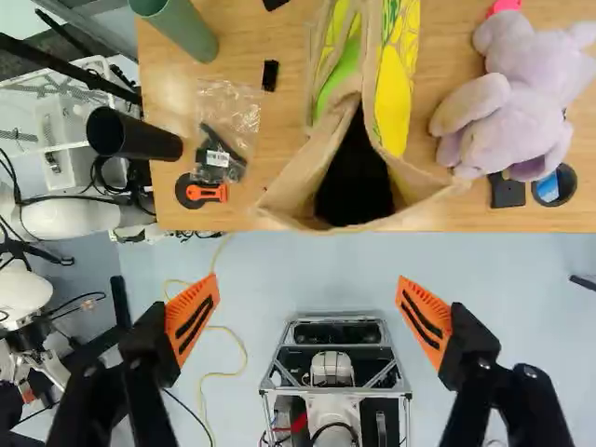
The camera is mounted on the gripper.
**Question:** Which is farther from the spot the photo was taken from, the green cup @ (177,19) or the black cup @ (116,134)?
**Answer:** black cup

**Question:** how wide would u say the plastic packet is
Give it in inches. Digits only.
**Answer:** 5.7

**Question:** Next: overall length of the plastic packet. Give it in inches. Digits only.
**Answer:** 8.7

**Question:** which is deeper the purple plush toy or the plastic packet
**Answer:** plastic packet

**Question:** how wide the black cup @ (116,134) is in inches? Digits only.
**Answer:** 3.0

